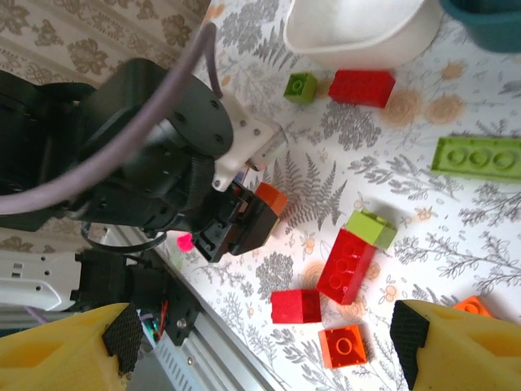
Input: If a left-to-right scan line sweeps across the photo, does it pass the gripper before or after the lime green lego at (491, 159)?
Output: Before.
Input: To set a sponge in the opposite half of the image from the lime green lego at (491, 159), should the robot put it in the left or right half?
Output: Left.
